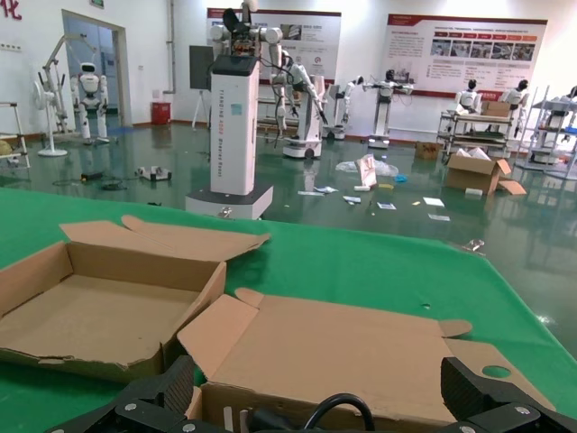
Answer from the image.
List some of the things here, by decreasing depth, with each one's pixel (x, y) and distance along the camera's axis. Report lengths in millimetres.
red bin: [160, 112]; 6974 mm
white humanoid robot: [380, 138]; 6583 mm
white humanoid robot: [338, 102]; 6555 mm
wall poster board: [312, 39]; 6425 mm
wall poster board: [440, 55]; 6186 mm
white humanoid robot: [306, 143]; 5671 mm
white humanoid robot: [468, 100]; 5634 mm
white humanoid robot: [95, 87]; 5603 mm
white humanoid robot: [517, 97]; 5289 mm
clear plastic bag: [381, 169]; 4971 mm
white standing fan: [42, 100]; 4899 mm
open brown cardboard box: [463, 172]; 4534 mm
white humanoid robot: [233, 191]; 2689 mm
open brown cardboard box: [111, 301]; 471 mm
open brown cardboard box: [286, 356]; 346 mm

